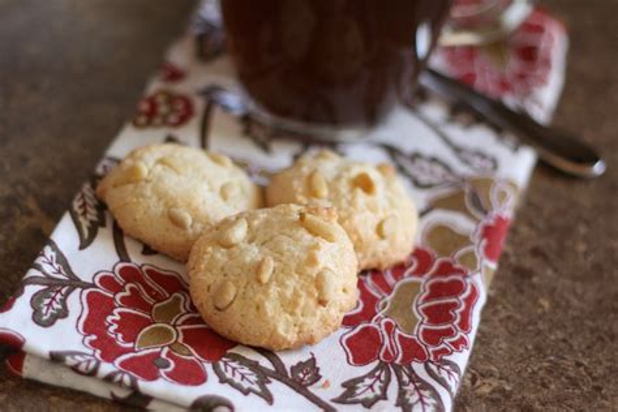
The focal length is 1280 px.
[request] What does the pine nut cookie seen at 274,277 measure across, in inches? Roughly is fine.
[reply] 2 in.
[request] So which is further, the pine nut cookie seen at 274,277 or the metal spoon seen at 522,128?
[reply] The metal spoon.
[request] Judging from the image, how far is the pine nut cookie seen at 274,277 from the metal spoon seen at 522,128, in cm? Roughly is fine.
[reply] 17 cm.
